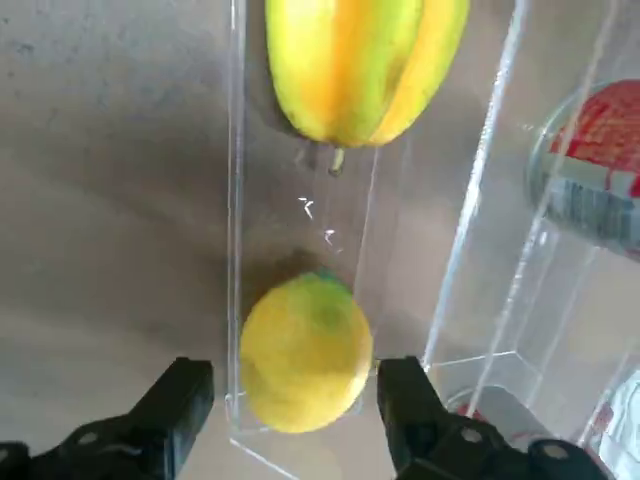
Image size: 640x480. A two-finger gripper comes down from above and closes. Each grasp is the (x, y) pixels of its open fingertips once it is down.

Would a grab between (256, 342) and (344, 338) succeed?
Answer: No

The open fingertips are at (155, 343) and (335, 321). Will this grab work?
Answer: No

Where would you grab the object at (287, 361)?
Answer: [[214, 380], [380, 303]]

